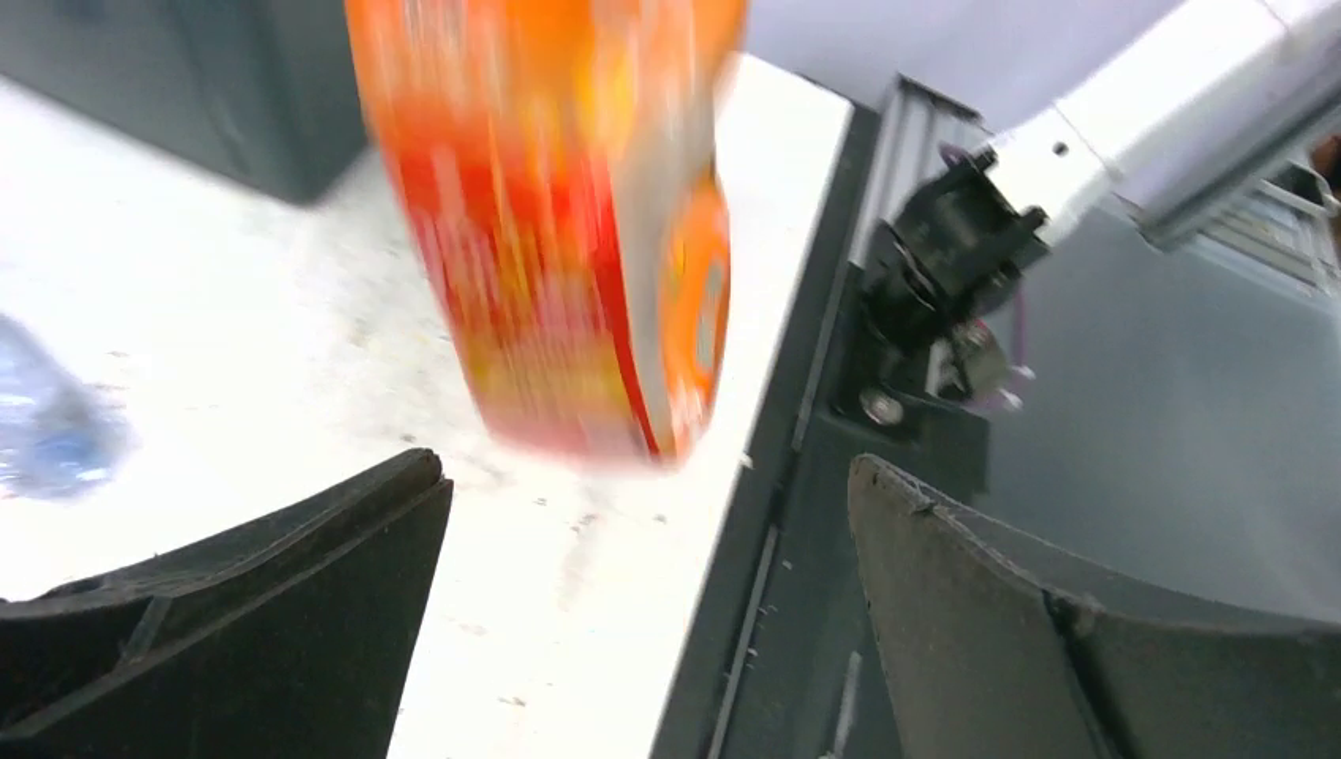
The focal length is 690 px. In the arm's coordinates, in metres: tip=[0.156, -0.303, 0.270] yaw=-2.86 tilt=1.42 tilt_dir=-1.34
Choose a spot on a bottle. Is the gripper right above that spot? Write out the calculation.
Bottle: at (57, 434)
Spot straight below the gripper: (533, 652)
Gap right in the image: about -0.256 m
Gap up in the image: about 0.093 m
Image right, in the arm's axes = (cos(yaw), sin(yaw)) = (cos(-2.86), sin(-2.86)) = (-0.961, -0.278)
Image up, in the arm's axes = (-sin(yaw), cos(yaw)) = (0.278, -0.961)
Move = gap right * image right + gap up * image up = -0.256 * (-0.961, -0.278) + 0.093 * (0.278, -0.961) = (0.272, -0.018) m
Target = tip + move = (0.156, -0.303) + (0.272, -0.018) = (0.428, -0.321) m
Length of the move = sqrt(0.272^2 + (-0.018)^2) = 0.273 m
Lined up (within 0.02 m)? 0.273 >= 0.02, so no
